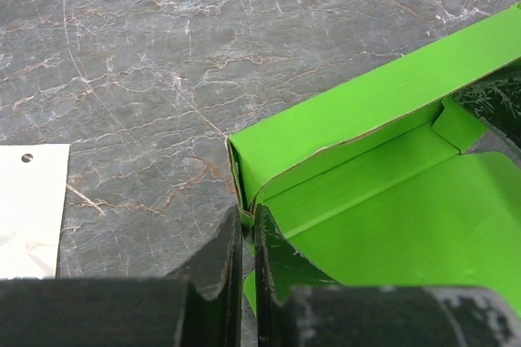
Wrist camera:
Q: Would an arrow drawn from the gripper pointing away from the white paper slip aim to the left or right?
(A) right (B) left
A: A
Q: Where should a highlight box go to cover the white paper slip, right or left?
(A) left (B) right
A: A
